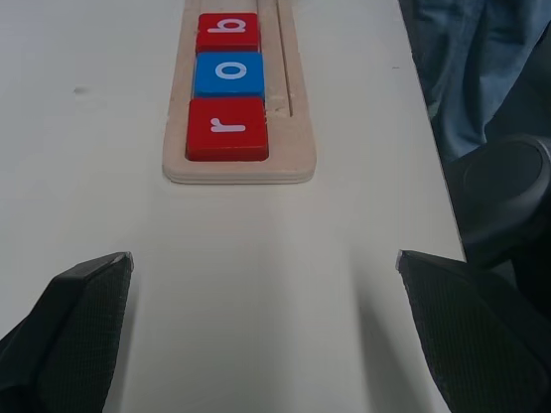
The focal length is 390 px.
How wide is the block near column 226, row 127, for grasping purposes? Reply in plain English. Looks like 0.031 m.
